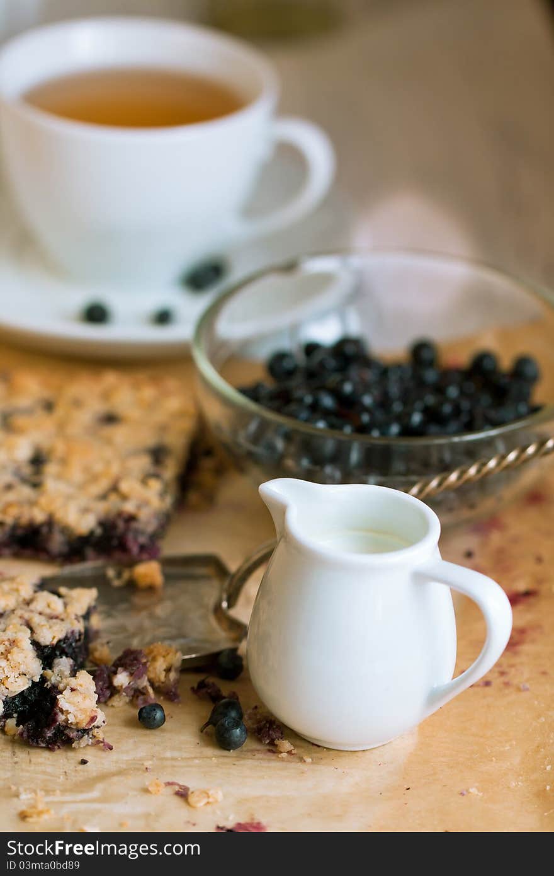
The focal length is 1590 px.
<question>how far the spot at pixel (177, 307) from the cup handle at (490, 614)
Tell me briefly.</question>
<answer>Estimated: 13 inches.</answer>
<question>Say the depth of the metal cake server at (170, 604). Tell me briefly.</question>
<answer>About 22 inches.</answer>
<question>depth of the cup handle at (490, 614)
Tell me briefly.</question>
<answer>Maybe 18 inches.</answer>
